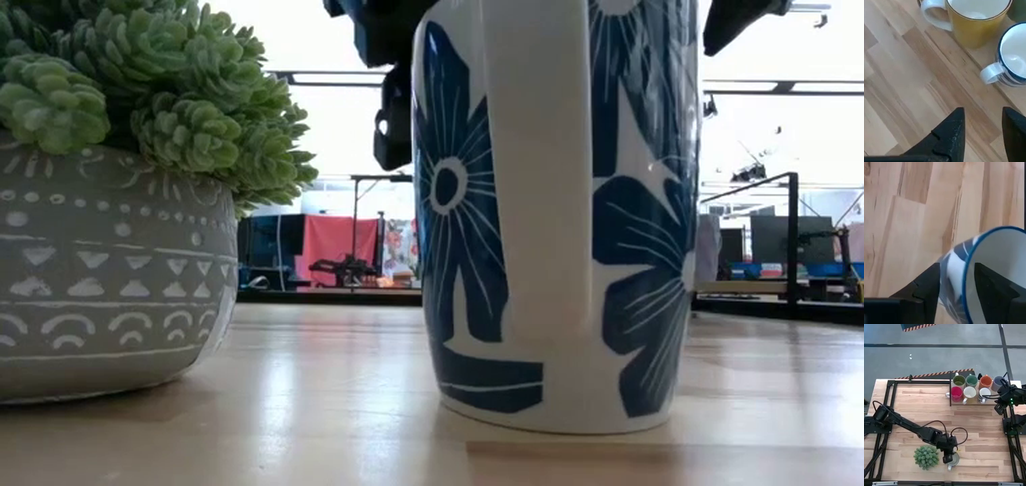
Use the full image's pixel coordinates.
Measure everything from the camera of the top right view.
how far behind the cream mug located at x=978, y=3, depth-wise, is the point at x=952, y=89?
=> 133 mm
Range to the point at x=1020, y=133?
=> 75 mm
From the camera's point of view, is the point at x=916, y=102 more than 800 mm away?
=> no
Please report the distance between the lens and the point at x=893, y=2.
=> 454 mm
